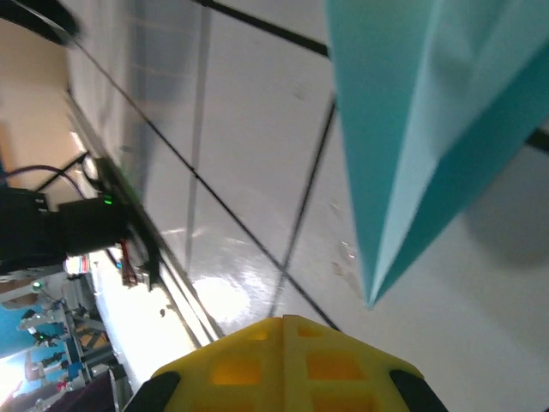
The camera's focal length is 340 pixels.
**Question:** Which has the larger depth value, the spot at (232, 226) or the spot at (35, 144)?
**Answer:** spot at (35, 144)

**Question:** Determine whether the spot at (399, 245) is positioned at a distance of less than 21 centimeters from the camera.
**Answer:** yep

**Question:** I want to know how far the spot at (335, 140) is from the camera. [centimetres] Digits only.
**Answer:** 12.3

